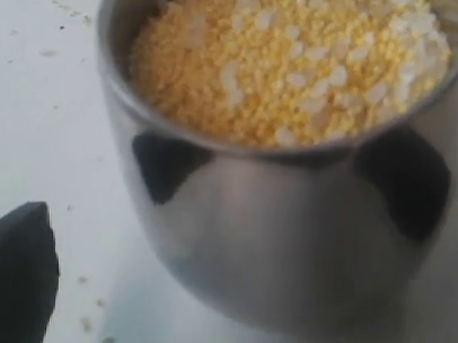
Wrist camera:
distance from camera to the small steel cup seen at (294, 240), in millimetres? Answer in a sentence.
The small steel cup seen at (294, 240) sits about 91 millimetres away.

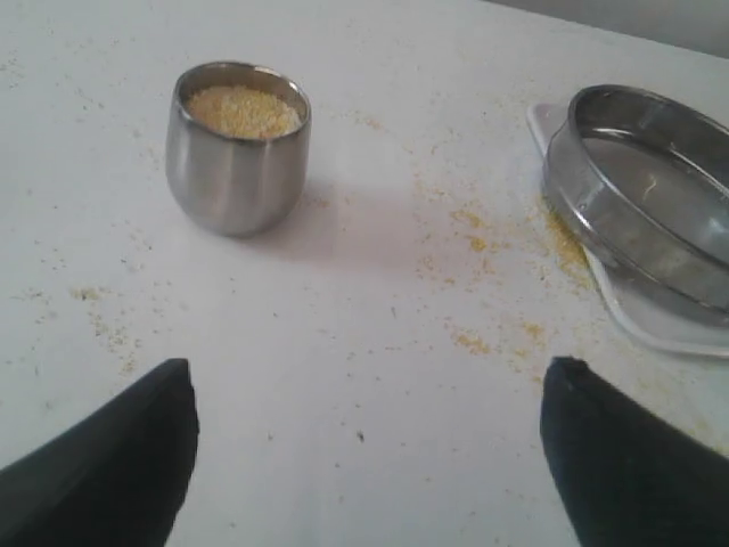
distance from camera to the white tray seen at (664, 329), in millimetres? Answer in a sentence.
The white tray seen at (664, 329) sits about 356 millimetres away.

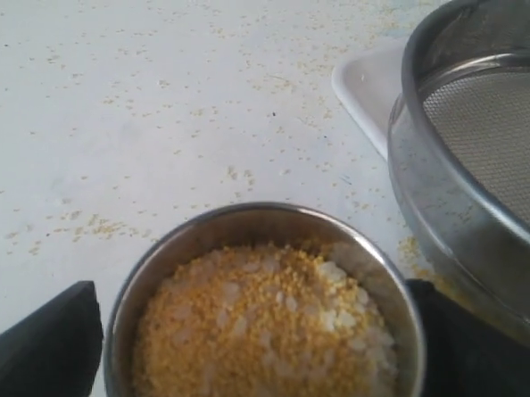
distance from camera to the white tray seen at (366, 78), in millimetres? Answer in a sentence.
The white tray seen at (366, 78) sits about 272 millimetres away.

